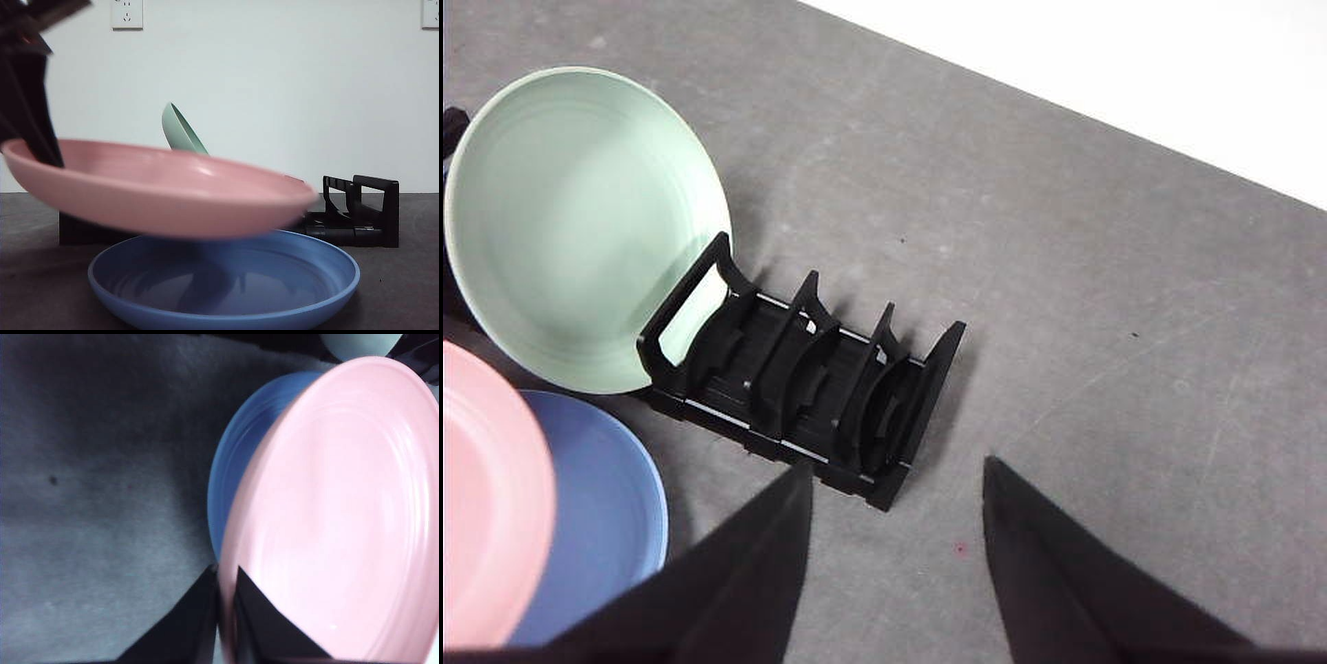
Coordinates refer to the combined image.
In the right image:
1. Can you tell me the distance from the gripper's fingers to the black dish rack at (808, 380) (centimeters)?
33.9 centimeters
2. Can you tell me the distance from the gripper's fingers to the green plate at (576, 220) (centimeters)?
35.2 centimeters
